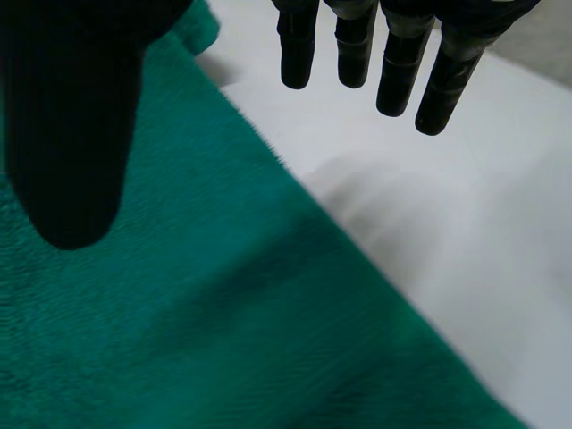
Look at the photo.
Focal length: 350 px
### what is distance of the spot at (276, 146) to the camera
Use cm. Digits only.
28.4

### need distance the spot at (356, 239) to the spot at (535, 330)
Use cm. Digits only.
11.8

### Is the separation between the spot at (356, 239) and the camera under 10 cm? True or false?
false

### What distance separates the spot at (218, 54) from the camera, in cm? Digits only.
37.1

### does the spot at (445, 269) exceed 57 cm in distance from the camera
True or false?
false

### how far away is the spot at (535, 330) from the camera in this shot
Use cm. Digits only.
20.9

### What distance separates the spot at (569, 112) from the camera, in cm? Digits only.
44.6

